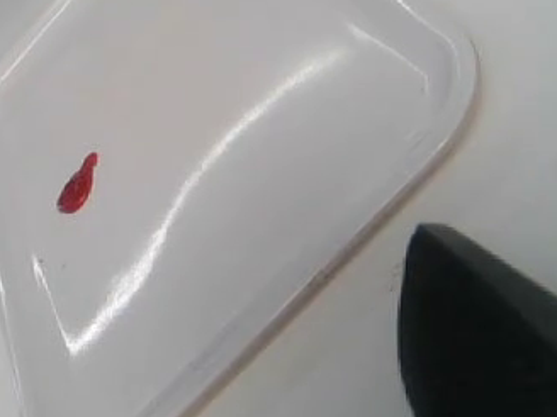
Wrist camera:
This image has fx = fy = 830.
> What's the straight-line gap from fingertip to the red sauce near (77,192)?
0.240 m
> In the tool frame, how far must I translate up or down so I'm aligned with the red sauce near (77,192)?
0.091 m down
